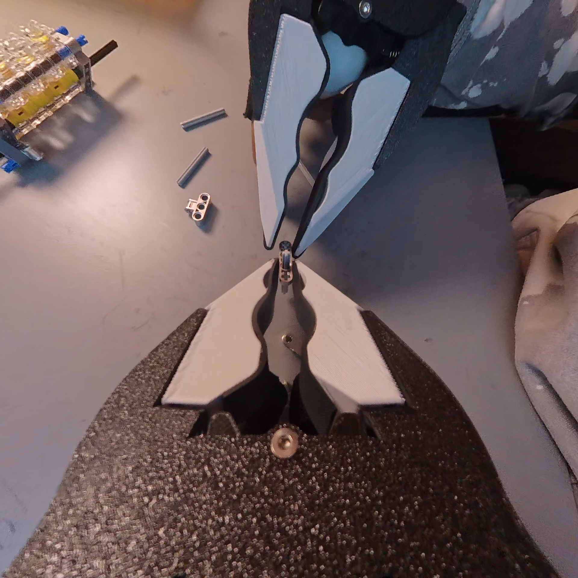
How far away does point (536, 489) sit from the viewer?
0.15m

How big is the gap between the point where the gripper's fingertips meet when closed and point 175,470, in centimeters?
11.9

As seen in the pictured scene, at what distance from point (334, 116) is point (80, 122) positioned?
0.20 meters

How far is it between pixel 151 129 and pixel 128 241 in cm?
10.1

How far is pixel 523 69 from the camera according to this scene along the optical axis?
0.672 ft

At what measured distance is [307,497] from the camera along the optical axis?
4.4 cm

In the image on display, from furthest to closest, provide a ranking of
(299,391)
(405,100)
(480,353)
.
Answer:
1. (480,353)
2. (299,391)
3. (405,100)

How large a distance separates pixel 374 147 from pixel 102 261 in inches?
7.07

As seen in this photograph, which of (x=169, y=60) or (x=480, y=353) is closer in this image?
(x=480, y=353)

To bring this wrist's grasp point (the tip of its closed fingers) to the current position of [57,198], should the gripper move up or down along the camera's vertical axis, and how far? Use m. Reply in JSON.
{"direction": "up", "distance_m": 0.048}

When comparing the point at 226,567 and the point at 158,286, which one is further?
the point at 158,286

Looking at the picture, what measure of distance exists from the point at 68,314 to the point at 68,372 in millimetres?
34

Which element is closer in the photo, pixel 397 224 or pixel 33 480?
pixel 33 480

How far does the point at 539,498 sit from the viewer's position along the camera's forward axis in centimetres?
15.1

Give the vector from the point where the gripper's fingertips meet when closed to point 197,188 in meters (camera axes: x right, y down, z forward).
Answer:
(-0.070, -0.062, 0.033)

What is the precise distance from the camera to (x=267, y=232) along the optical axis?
5.71 inches

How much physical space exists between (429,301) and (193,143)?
0.22m

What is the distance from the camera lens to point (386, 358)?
0.08 metres

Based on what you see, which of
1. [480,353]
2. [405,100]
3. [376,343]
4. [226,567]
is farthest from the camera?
[480,353]

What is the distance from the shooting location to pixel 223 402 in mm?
64

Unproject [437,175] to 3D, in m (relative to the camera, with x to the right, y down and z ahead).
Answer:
(0.136, -0.104, 0.223)

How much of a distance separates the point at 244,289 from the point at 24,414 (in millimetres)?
141

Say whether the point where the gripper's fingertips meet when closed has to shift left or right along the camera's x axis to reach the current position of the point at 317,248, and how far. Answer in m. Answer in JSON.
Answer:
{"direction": "right", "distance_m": 0.021}

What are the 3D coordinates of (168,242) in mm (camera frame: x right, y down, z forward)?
(-85, -33, 170)

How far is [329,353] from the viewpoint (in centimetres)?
7.8

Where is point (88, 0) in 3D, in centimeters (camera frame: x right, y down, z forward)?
(-18.8, -27.1, 22.8)

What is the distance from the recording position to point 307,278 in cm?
11.6
